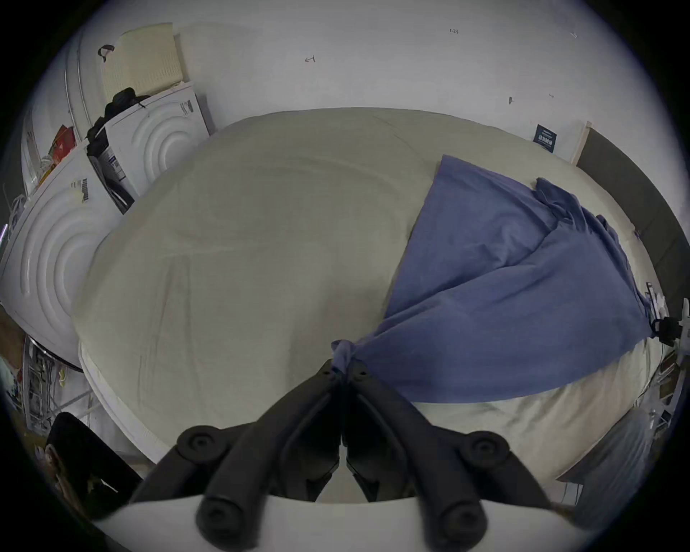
distance the point at [215, 411] to the point at [464, 321] (cm):
22
the point at [385, 332] to the point at [324, 199] dist (cm):
19
depth offset the point at [364, 196] relative to the point at [385, 332] (cm):
11
farther target (the point at [478, 262], the point at [215, 411]):
point at [478, 262]
closer: the point at [464, 321] or the point at [324, 199]:
point at [464, 321]
camera depth of the point at [443, 224] (cm):
21
d(the point at [478, 262], the point at [443, 224]) (cm):
6
